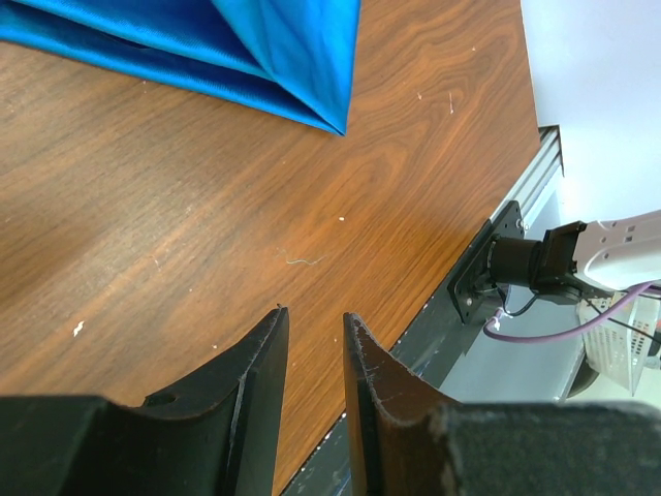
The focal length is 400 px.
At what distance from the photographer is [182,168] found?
25.5 cm

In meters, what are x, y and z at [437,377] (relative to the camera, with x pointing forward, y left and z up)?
(0.500, -0.125, -0.157)

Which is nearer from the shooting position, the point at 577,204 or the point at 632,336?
the point at 577,204

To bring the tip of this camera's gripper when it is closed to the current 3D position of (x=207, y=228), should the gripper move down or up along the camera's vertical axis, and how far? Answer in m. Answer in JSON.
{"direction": "up", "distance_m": 0.040}

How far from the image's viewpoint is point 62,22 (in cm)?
19.8

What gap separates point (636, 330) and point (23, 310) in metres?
0.933

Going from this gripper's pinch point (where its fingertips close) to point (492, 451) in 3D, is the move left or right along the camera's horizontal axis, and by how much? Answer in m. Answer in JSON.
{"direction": "right", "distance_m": 0.020}

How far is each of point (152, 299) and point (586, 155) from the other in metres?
0.715

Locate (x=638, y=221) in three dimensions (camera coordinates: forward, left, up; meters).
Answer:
(0.371, -0.281, 0.028)

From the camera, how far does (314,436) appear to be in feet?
1.210

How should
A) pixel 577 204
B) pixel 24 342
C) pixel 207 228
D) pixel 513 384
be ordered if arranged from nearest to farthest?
pixel 24 342 → pixel 207 228 → pixel 513 384 → pixel 577 204

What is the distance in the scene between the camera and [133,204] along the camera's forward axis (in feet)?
0.778

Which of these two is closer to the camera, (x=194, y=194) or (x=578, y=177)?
(x=194, y=194)

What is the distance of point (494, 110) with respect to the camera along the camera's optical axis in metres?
0.532

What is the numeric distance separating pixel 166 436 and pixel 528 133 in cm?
68.7

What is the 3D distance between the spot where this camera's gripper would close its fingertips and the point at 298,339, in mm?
201

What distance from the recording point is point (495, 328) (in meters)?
0.591

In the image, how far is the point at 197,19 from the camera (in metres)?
0.229

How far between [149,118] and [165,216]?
0.194ft

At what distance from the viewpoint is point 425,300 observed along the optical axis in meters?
0.471

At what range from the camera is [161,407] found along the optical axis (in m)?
0.064

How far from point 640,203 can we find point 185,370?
748 millimetres

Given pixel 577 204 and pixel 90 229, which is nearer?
pixel 90 229

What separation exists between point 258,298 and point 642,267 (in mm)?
344

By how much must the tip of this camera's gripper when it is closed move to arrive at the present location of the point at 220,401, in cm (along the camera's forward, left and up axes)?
(-7.9, 1.2, -0.1)

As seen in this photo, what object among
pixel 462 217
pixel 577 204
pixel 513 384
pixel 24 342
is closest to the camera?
pixel 24 342

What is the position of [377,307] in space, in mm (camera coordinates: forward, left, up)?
(409, -41, -57)
